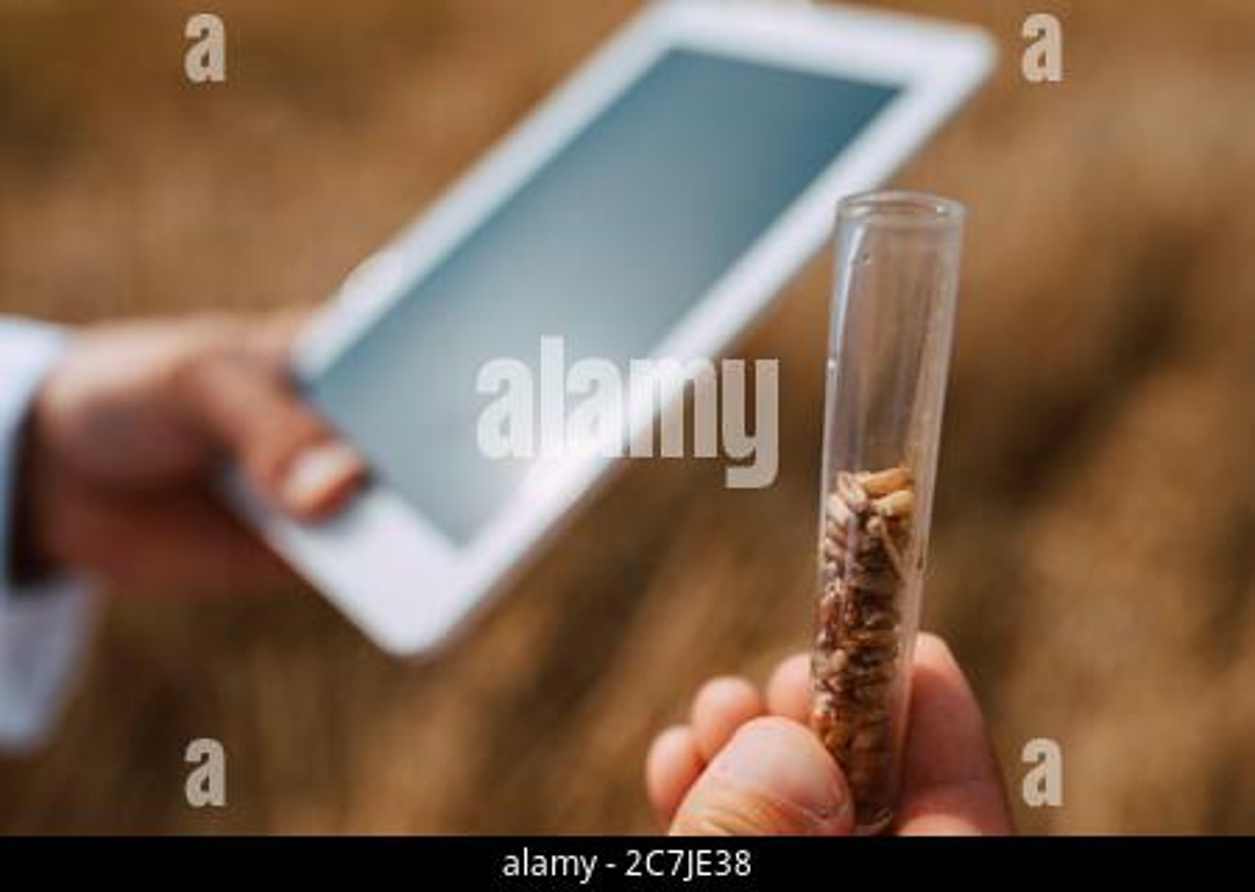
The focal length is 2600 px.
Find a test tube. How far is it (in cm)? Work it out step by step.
Location: (879, 478)
Edges: (857, 829), (902, 193)
Size in the image = √((902 − 857)² + (829 − 193)²) = 638 px
True size ≈ 8.2 cm
Distance from the camera = focal length × true size / size in the image = 2600 × 8.2 / 638 = 33.4 cm
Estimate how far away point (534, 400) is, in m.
0.446
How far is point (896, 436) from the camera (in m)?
0.335
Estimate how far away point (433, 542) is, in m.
0.440
